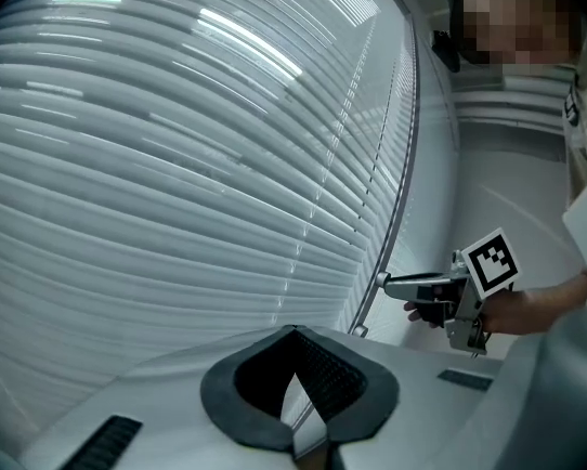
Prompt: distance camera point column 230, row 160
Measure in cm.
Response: 12.7 cm

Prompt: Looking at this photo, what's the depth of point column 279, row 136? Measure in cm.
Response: 14.9 cm

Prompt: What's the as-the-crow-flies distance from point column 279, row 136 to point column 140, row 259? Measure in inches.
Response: 6.5 in

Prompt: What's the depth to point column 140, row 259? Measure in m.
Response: 0.100 m

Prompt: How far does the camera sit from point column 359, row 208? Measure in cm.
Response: 25.2 cm

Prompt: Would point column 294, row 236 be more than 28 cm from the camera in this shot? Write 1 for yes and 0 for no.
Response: 0

